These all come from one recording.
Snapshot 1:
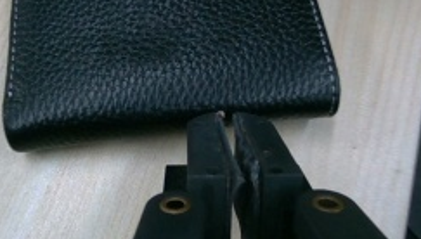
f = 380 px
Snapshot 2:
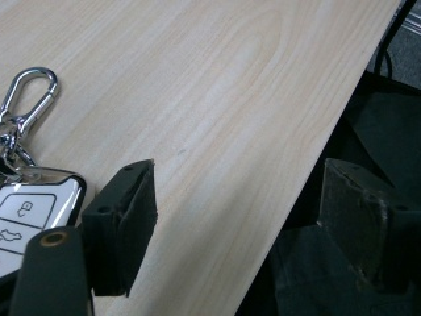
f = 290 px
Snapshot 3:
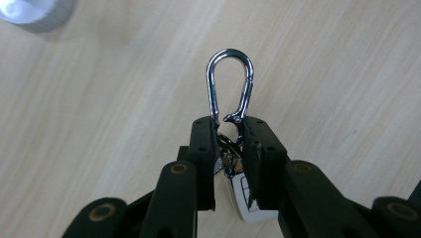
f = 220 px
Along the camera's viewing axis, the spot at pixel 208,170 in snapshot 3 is 7.3 cm out.
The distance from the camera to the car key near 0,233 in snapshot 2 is 11.1 cm.
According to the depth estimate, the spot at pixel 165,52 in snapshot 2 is 16.3 cm from the camera.
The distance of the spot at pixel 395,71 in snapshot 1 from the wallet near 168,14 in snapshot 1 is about 8.7 cm.
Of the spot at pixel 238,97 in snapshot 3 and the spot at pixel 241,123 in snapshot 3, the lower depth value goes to the spot at pixel 241,123 in snapshot 3.
